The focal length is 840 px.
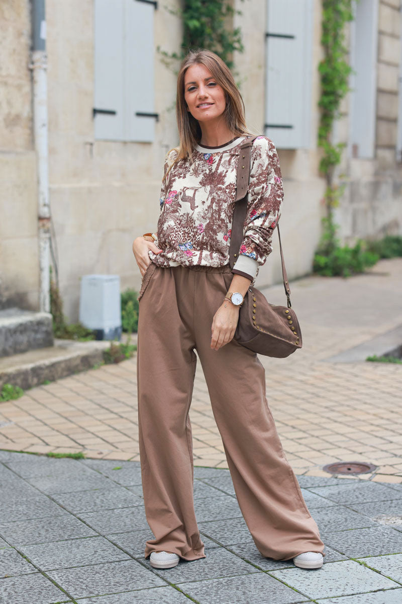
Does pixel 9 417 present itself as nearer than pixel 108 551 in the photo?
No

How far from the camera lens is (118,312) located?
282 inches

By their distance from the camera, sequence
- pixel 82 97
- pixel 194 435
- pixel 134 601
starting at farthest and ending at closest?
pixel 82 97
pixel 194 435
pixel 134 601

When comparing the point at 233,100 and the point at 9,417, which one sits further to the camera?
the point at 9,417

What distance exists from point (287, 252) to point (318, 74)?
246 cm

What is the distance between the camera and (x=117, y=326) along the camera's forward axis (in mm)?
7148

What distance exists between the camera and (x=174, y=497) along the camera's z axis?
118 inches

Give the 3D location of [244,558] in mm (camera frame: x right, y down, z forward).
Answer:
(161, 940, 3062)

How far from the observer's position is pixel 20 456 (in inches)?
173

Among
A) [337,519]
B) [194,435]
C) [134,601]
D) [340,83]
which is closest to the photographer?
[134,601]

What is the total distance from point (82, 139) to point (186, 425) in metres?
5.03

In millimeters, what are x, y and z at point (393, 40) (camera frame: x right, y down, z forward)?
(3022, -4094, 13109)

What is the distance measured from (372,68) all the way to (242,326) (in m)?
10.7

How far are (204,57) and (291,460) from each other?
223 cm

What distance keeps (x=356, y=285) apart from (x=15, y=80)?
573cm

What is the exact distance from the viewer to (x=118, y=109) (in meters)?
7.93

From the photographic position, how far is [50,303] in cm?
700

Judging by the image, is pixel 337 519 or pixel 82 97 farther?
pixel 82 97

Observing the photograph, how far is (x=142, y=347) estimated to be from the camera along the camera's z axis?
2.99 metres

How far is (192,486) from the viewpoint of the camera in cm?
301

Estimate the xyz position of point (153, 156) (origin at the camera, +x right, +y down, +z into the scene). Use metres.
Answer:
(-0.49, -1.48, 8.53)

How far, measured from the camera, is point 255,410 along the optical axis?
2.92m

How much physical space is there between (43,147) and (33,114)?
0.26 m
